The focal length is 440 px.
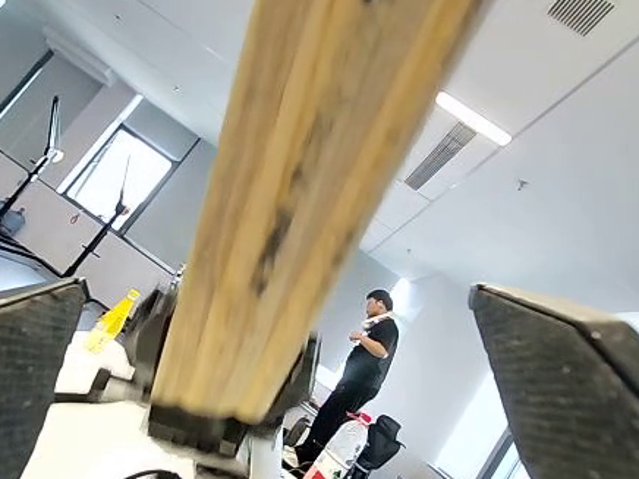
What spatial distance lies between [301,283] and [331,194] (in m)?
0.025

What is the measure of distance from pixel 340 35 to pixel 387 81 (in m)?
0.012

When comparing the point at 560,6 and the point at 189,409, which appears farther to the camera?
the point at 560,6

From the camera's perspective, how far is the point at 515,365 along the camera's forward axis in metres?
0.080

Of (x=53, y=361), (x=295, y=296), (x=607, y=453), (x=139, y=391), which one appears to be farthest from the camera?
(x=139, y=391)

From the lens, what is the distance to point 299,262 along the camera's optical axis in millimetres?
106

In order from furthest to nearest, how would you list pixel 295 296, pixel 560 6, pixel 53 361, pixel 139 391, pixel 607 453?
pixel 560 6, pixel 139 391, pixel 295 296, pixel 53 361, pixel 607 453

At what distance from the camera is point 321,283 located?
109 mm

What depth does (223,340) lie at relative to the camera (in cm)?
11.8

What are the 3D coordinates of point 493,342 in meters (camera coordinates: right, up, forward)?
(0.033, -0.020, 0.086)

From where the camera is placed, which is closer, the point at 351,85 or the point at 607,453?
the point at 607,453

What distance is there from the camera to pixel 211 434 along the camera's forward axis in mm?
144

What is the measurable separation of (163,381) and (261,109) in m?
0.087

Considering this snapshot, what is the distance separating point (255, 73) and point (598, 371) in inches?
2.92

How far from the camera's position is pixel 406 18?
8.1 centimetres

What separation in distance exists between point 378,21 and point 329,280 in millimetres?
56

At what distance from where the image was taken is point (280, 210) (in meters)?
0.099

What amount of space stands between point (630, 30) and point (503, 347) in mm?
2085

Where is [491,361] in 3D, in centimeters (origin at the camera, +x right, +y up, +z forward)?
(3.3, -2.4, 8.7)

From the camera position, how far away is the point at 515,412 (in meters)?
0.079

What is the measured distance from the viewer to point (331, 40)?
82 millimetres

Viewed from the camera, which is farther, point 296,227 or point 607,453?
point 296,227

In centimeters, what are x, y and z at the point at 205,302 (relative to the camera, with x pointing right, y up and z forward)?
(-3.0, -1.7, 11.3)
